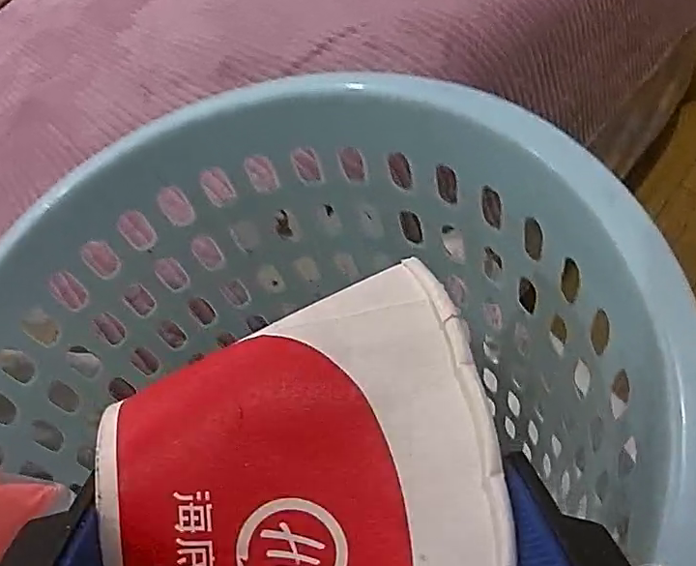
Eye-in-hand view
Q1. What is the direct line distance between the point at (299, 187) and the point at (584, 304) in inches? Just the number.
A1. 5

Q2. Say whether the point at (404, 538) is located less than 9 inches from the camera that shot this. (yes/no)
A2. Yes

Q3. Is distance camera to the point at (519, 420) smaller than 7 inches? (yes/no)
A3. No

